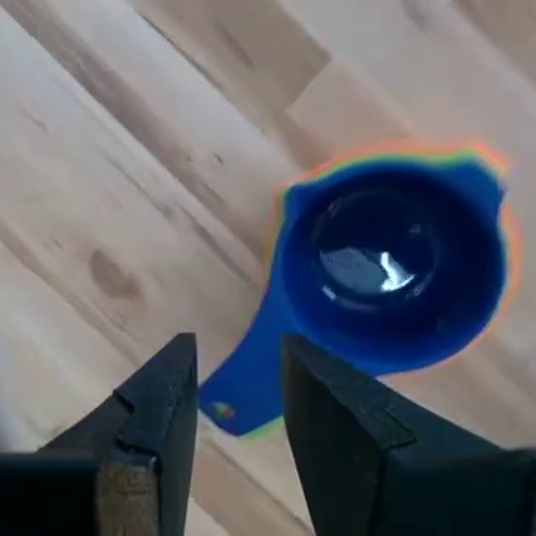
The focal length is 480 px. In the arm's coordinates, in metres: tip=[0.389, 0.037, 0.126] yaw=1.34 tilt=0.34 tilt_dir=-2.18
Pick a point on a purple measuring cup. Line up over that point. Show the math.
Purple measuring cup: at (395, 271)
Spot straight below the gripper: (287, 276)
Offset right in the picture ≈ 0.039 m
Offset up in the picture ≈ -0.005 m
Picture right, in the arm's axes = (cos(yaw), sin(yaw)) = (cos(1.34), sin(1.34)) = (0.229, 0.973)
Picture up, in the arm's axes = (-sin(yaw), cos(yaw)) = (-0.973, 0.229)
Move = offset right × picture right + offset up × picture up = 0.039 × (0.229, 0.973) + (-0.005) × (-0.973, 0.229) = (0.014, 0.037) m
Target = tip + move = (0.389, 0.037) + (0.014, 0.037) = (0.403, 0.074) m
Length of the move = √(0.014² + 0.037²) = 0.040 m
Lined up to begin with (within 0.02 m)? 0.040 ≥ 0.02, so no
